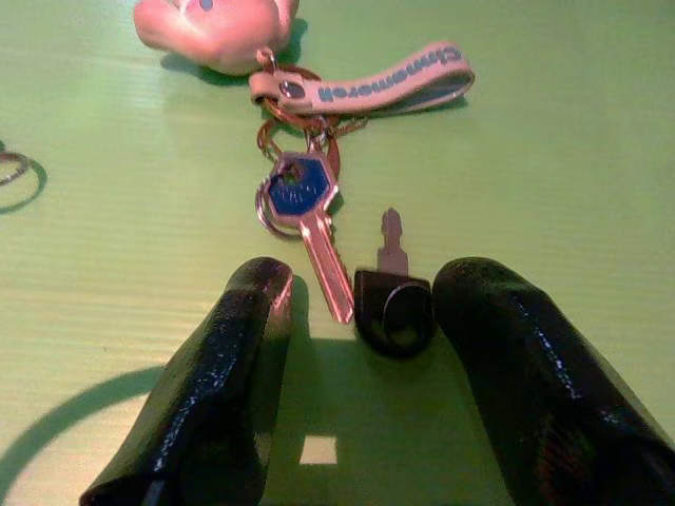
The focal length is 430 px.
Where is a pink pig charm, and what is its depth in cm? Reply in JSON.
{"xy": [210, 23], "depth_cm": 12.8}
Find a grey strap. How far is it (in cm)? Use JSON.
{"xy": [390, 83], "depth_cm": 13.7}
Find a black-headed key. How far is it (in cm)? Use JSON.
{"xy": [392, 308], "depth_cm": 10.4}
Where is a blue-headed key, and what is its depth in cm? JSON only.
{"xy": [302, 195], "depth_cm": 12.1}
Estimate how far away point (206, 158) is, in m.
0.130
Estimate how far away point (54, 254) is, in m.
0.112
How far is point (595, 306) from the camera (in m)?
0.117
